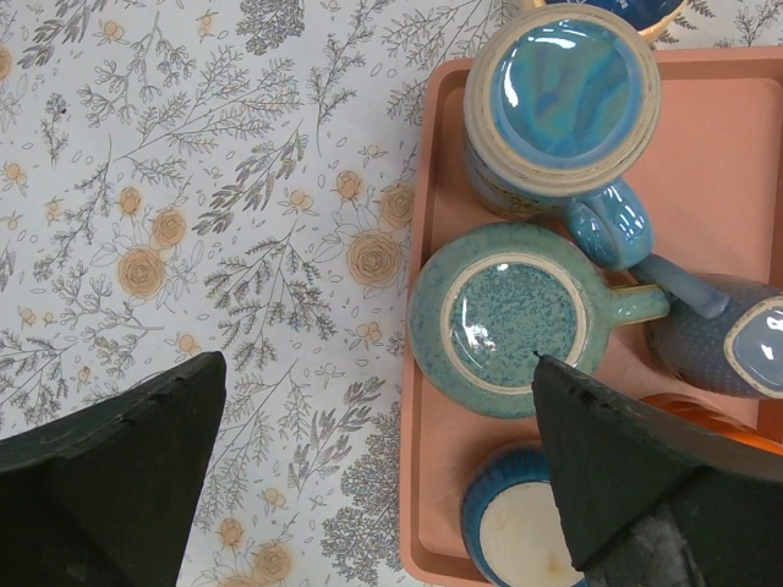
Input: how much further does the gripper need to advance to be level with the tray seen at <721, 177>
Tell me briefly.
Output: 7.2 in forward.
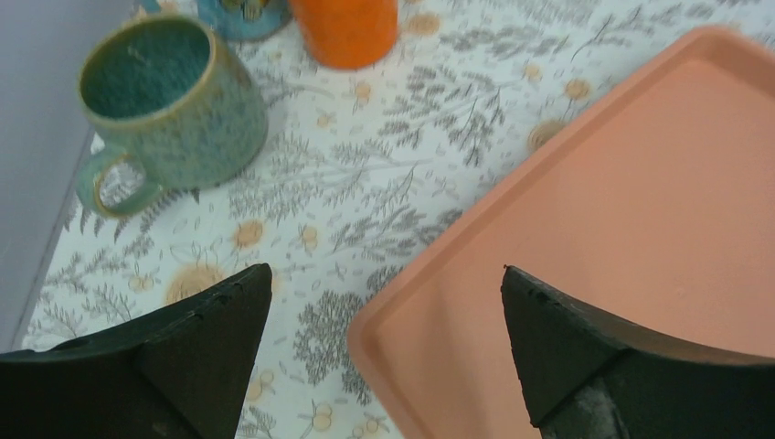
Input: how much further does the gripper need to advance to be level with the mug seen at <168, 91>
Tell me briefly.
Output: 7.8 in forward.
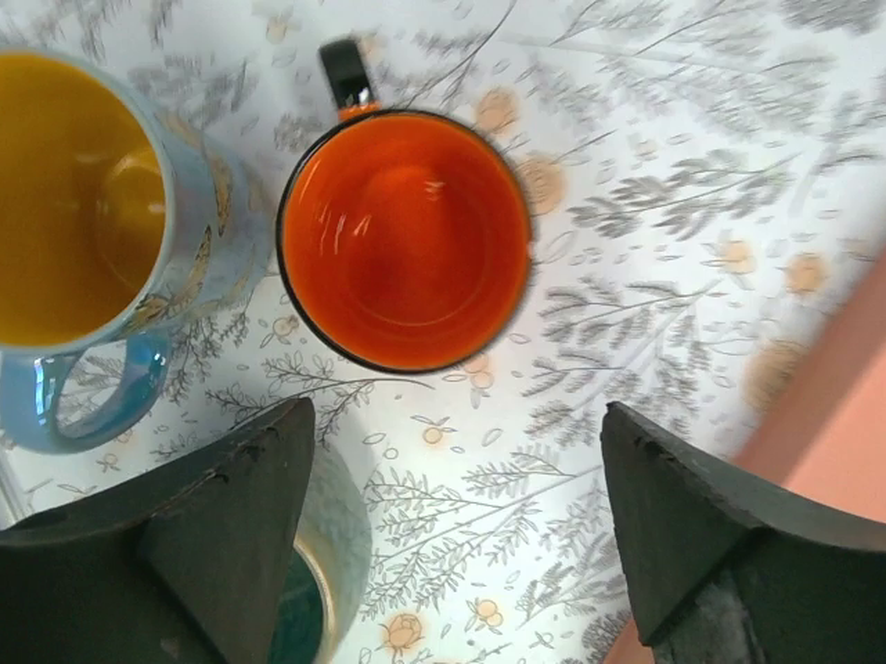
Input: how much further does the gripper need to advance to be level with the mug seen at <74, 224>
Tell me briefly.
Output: 4.3 in forward.
